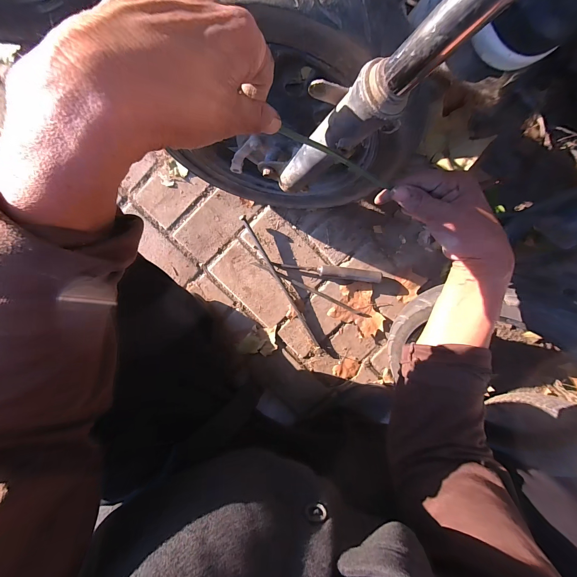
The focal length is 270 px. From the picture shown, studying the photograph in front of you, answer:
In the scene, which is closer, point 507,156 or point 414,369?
point 414,369

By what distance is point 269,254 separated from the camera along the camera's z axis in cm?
57.6

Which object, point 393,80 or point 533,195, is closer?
point 393,80

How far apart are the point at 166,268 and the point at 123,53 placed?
498 millimetres

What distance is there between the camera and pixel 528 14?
0.959 ft

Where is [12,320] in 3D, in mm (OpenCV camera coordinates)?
(-132, 15, 131)

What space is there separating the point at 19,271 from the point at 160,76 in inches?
4.07

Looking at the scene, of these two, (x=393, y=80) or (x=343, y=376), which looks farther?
(x=343, y=376)

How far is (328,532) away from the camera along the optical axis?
180 mm

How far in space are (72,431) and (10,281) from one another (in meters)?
0.111

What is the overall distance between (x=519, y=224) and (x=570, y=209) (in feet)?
0.531

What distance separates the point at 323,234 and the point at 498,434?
1.870 ft

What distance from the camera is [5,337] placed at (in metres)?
0.133

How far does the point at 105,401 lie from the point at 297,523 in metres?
0.165

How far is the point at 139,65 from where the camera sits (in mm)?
112

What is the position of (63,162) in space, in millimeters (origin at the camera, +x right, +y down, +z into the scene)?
(-92, -51, 112)

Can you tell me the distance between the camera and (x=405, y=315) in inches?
20.46

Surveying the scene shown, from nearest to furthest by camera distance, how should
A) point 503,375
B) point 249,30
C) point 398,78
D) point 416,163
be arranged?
point 249,30 < point 398,78 < point 416,163 < point 503,375

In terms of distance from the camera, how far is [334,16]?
0.207 metres

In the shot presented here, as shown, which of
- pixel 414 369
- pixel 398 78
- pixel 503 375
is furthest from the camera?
pixel 503 375

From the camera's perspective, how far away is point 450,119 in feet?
1.738

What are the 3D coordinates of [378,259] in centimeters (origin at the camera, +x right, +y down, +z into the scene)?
(19.6, -6.2, 59.3)

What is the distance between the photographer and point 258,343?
60.2cm
